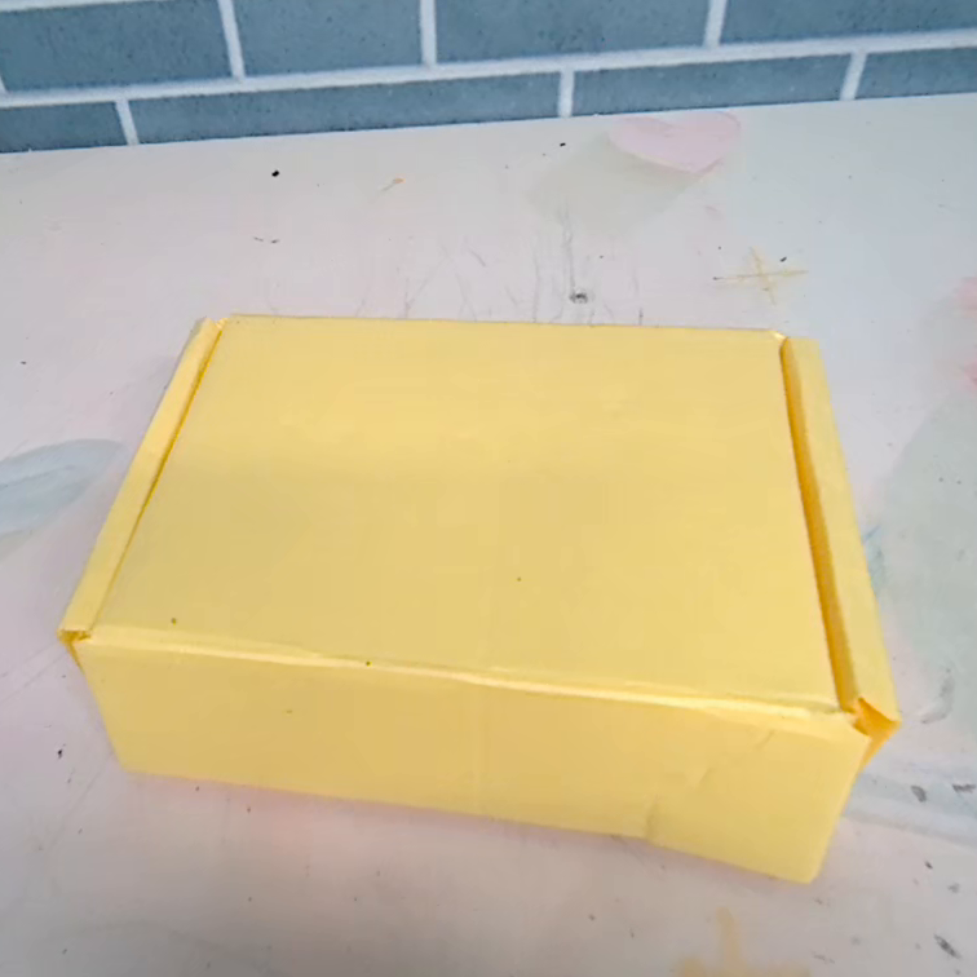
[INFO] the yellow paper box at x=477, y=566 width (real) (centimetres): 11
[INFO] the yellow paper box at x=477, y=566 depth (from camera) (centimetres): 17
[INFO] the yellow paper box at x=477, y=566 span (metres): 0.16
